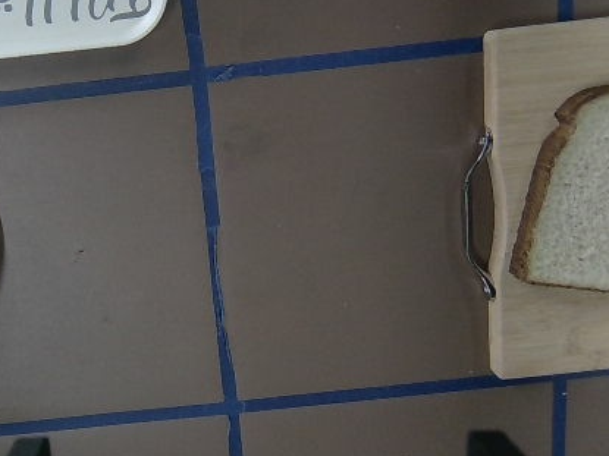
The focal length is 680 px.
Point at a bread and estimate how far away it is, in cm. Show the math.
Pixel: (593, 232)
Endpoints: (589, 88), (589, 289)
Span in the image = 289 - 88 = 201 px
Real span: about 13.0 cm
Depth = focal length * real span / span in the image = 680 * 13.0 / 201 = 44.0 cm
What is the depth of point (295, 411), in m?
0.50
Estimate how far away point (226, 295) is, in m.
0.48
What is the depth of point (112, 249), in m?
0.47
